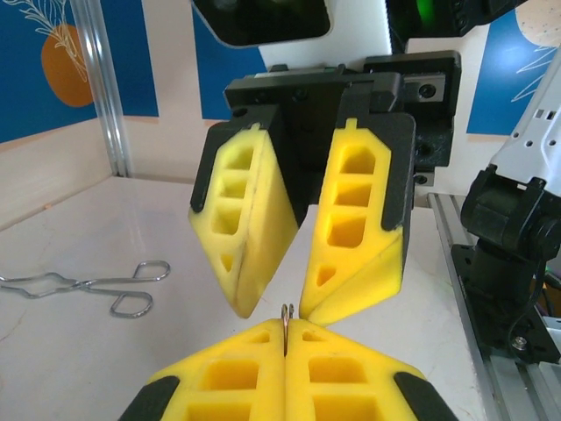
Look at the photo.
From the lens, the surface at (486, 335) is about 35.2 centimetres away.
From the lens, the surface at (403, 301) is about 40.9 centimetres away.
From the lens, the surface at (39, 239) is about 54.8 centimetres away.
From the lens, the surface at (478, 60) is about 58.2 centimetres away.
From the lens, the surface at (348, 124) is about 11.4 centimetres away.
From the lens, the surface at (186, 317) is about 38.9 centimetres away.
